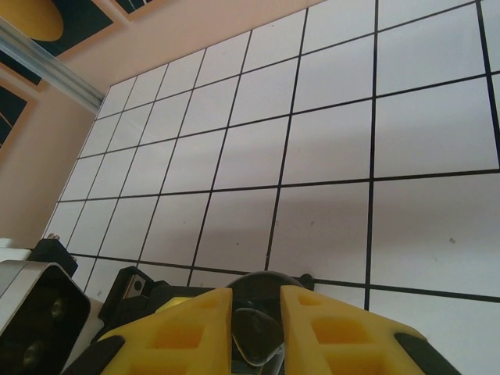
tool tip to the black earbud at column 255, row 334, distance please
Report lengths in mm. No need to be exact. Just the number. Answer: 10
